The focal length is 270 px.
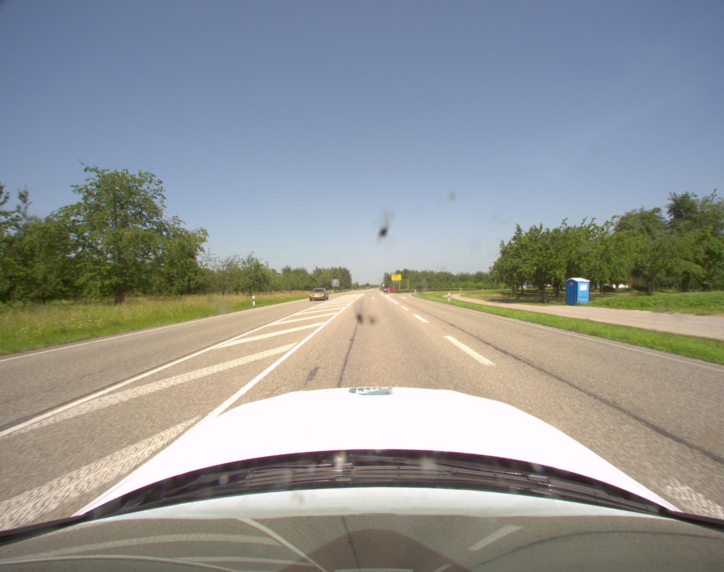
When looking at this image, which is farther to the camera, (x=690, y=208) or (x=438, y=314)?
(x=690, y=208)

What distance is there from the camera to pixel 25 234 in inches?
755

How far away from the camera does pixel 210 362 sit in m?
5.60

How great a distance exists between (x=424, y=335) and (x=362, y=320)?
4.24 meters

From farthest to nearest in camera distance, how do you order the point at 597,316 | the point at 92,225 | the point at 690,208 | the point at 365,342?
1. the point at 690,208
2. the point at 92,225
3. the point at 597,316
4. the point at 365,342

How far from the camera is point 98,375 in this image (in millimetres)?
4810

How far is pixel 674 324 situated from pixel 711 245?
26.3 meters

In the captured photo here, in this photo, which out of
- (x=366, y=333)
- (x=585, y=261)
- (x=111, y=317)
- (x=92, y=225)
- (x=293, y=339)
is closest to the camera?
(x=293, y=339)

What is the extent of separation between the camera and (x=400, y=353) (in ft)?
20.0

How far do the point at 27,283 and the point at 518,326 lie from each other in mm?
29879

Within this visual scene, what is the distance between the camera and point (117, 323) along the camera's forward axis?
11705mm

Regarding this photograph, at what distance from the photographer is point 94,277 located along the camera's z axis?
60.7ft

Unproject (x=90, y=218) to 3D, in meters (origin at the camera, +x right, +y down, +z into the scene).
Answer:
(-18.52, -4.35, 18.12)

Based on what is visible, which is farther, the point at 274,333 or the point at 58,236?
the point at 58,236

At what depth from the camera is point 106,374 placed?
16.0 ft

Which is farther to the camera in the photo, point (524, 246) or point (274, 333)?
point (524, 246)

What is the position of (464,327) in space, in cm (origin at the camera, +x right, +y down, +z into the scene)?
(345, 152, 961)

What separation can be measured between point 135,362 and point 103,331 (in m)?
5.80

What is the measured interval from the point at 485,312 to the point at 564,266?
1458cm

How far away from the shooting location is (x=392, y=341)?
24.2 feet

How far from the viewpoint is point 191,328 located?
420 inches

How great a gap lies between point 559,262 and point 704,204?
31966mm

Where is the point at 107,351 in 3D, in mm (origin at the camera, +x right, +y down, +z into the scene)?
(-6461, 1647, 6746)
